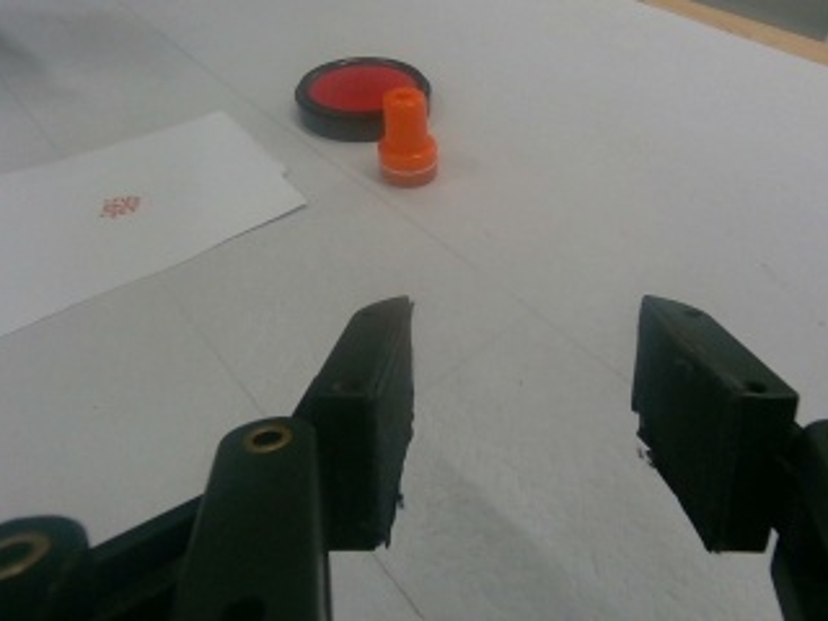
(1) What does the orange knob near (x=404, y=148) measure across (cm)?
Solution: about 2.0 centimeters
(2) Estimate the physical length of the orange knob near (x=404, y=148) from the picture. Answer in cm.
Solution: about 3.9 centimeters
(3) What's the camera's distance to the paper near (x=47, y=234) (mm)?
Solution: about 222 millimeters
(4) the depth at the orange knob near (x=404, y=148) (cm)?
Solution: about 24.0 centimeters
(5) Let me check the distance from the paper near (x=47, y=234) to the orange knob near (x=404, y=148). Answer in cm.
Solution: about 14.7 centimeters
